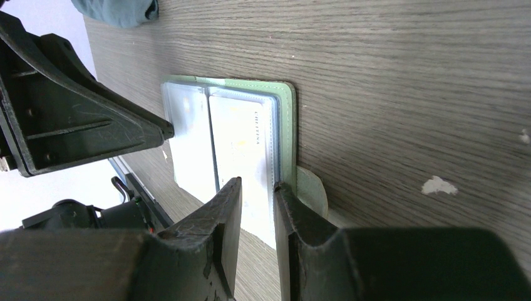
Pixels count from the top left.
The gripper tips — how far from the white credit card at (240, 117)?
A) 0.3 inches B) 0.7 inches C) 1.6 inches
C
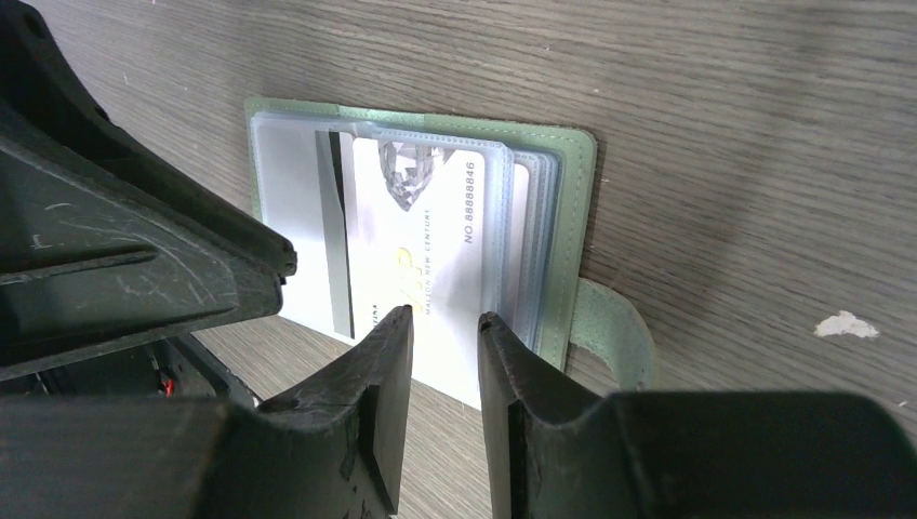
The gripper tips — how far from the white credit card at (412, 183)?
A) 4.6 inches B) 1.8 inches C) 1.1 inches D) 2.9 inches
B
